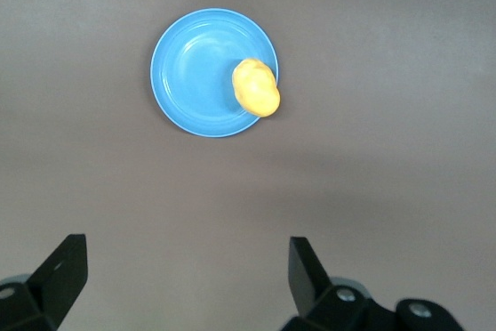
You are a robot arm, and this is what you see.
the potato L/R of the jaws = right
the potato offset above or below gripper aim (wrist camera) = 2.5 in up
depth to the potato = 19.8 in
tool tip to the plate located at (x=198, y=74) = 16.2 in
